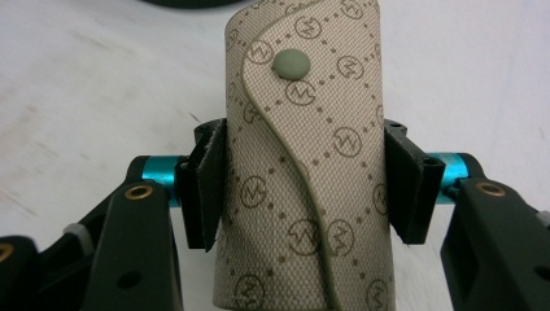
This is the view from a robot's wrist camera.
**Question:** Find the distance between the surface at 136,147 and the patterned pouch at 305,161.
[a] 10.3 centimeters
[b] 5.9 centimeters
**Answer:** a

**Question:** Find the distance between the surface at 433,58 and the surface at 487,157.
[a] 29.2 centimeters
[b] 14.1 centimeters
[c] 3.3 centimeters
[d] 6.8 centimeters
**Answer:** d

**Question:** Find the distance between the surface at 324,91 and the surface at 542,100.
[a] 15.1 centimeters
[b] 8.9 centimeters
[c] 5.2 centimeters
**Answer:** a

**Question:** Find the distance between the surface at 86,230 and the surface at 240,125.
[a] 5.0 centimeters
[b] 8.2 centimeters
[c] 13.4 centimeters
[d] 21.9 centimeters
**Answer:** a

